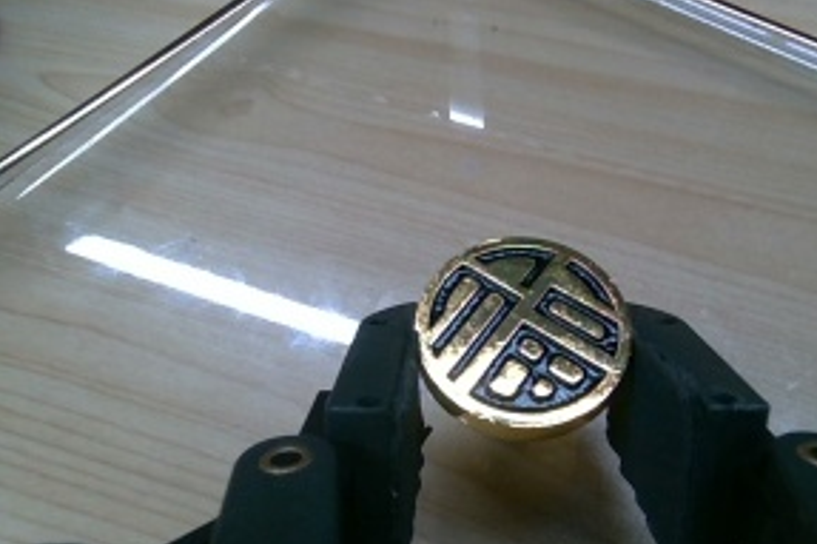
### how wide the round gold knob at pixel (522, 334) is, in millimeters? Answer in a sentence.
To grasp the round gold knob at pixel (522, 334), the gripper must open about 30 mm.

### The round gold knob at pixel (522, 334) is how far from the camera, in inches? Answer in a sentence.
Along the camera's viewing axis, the round gold knob at pixel (522, 334) is 3.4 in out.

